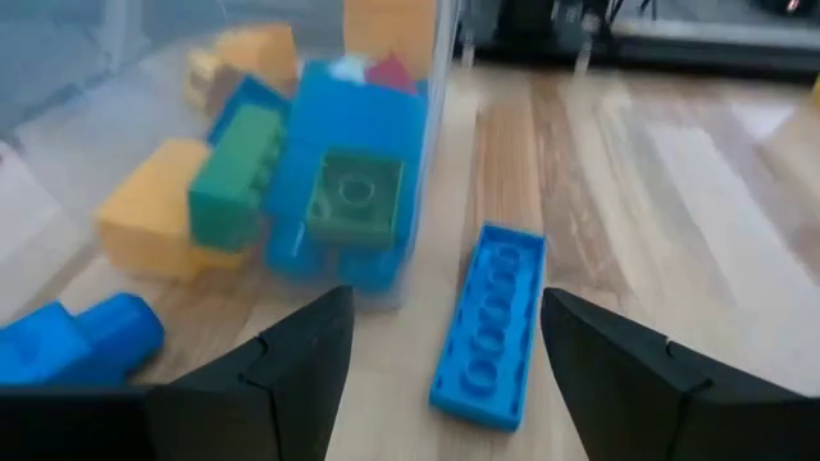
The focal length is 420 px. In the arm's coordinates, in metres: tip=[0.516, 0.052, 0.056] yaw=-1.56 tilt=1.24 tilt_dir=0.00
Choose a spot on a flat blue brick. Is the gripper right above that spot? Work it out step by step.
Flat blue brick: pixel (488, 319)
Where the gripper would land: (436, 408)
Offset right in the image ≈ 0.023 m
Offset up in the image ≈ 0.037 m
Image right, in the arm's axes = (cos(yaw), sin(yaw)) = (cos(-1.56), sin(-1.56)) = (0.011, -1.000)
Image up, in the arm's axes = (-sin(yaw), cos(yaw)) = (1.000, 0.011)
Move = offset right × image right + offset up × image up = 0.023 × (0.011, -1.000) + 0.037 × (1.000, 0.011) = (0.037, -0.023) m
Target = tip + move = (0.516, 0.052) + (0.037, -0.023) = (0.553, 0.029) m
Distance to move = √(0.037² + (-0.023)²) = 0.044 m
Lined up (within 0.02 m)? 0.044 ≥ 0.02, so no
